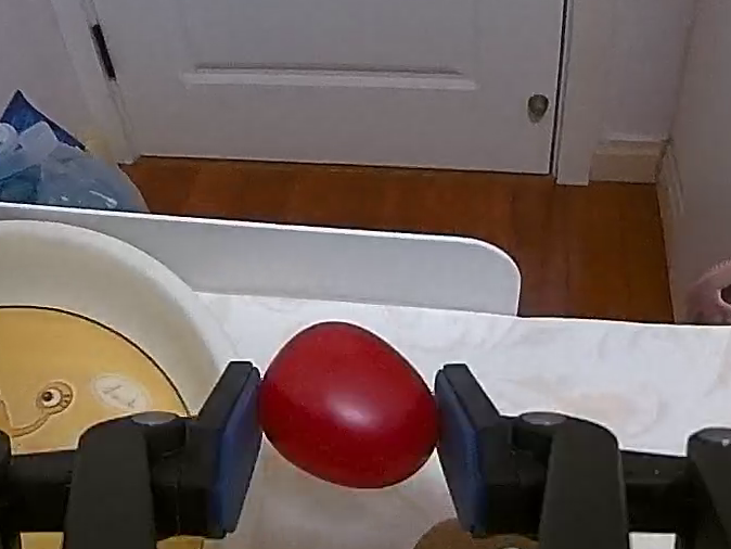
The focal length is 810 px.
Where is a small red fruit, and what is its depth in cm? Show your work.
Location: (345, 407)
Edge pixels: (277, 353), (420, 467)
Size in the image = √((420 − 277)² + (467 − 353)²) = 183 px
Actual size ≈ 3.1 cm
Depth = focal length × actual size / size in the image = 810 × 3.1 / 183 = 13.7 cm
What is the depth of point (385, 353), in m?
0.137
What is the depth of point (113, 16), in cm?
129.1
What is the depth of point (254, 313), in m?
0.277
